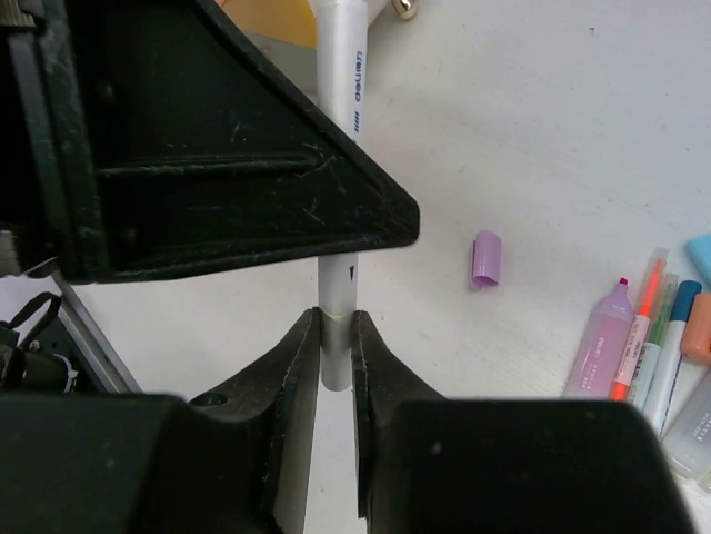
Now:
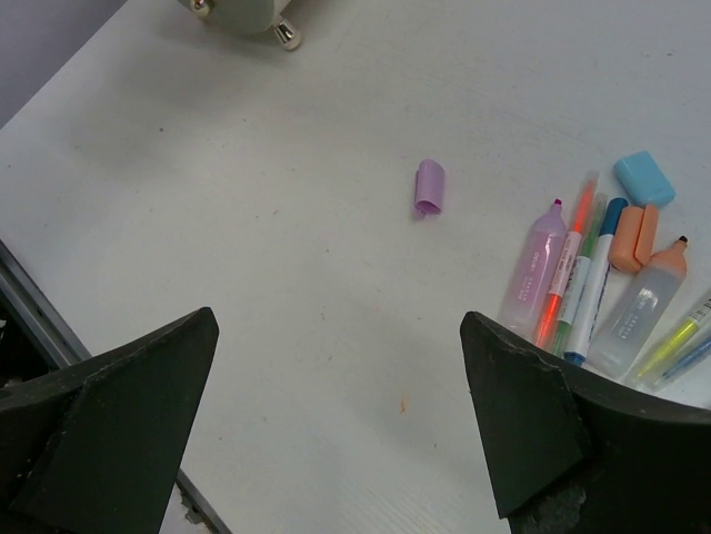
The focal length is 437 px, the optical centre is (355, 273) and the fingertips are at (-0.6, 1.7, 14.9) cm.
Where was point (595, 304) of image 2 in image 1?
[666, 397]
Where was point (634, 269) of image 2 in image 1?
[708, 361]
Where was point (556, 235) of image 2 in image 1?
[621, 318]
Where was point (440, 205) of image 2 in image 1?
[498, 278]
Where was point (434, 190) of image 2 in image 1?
[493, 264]
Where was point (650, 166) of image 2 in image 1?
out of view
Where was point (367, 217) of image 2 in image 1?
[422, 285]
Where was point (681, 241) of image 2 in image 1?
out of view
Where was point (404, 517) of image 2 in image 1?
out of view
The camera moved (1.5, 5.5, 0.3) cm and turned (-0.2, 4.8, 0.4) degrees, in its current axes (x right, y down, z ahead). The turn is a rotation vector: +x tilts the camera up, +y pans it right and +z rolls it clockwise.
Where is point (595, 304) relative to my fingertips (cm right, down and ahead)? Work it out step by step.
Match in image 1: (666, 397)
Lens distortion: small
Without the rotation = (666, 397) rotated by (0.2, -4.8, -0.4) degrees = (614, 387)
Disparity in y = 387 - 304 = 83 px
Pixels from centre = 387 - 273 = 114 px
Depth = (focal length * move down - pixels from centre * move ahead) / disparity = (437 * 5.5 - 114 * 0.3) / 83 = (2403.5 - 34.2) / 83 = 2369.3 / 83 = 28.5 cm
Right of the camera: about 15.8 cm
Down from the camera: about 2.0 cm
From the fingertips = (right, down, depth) - fingertips = (15.8, 2.0, 28.5) - (-0.6, 1.7, 14.9) = (16.4, 0.3, 13.6) cm
Would closing now pinch that exact spot? no
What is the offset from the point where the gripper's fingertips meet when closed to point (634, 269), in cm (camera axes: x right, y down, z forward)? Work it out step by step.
Match in image 1: (708, 361)
Lens distortion: small
Without the rotation = (708, 361) rotated by (0.2, -4.8, -0.4) degrees = (652, 352)
Disparity in y = 352 - 269 = 83 px
Pixels from centre = 352 - 273 = 79 px
Depth = (focal length * move down - pixels from centre * move ahead) / disparity = (437 * 5.5 - 79 * 0.3) / 83 = (2403.5 - 23.7) / 83 = 2379.8 / 83 = 28.7 cm
Right of the camera: about 18.6 cm
Down from the camera: about -0.3 cm
From the fingertips = (right, down, depth) - fingertips = (18.6, -0.3, 28.7) - (-0.6, 1.7, 14.9) = (19.2, -2.0, 13.8) cm
Would closing now pinch that exact spot? no
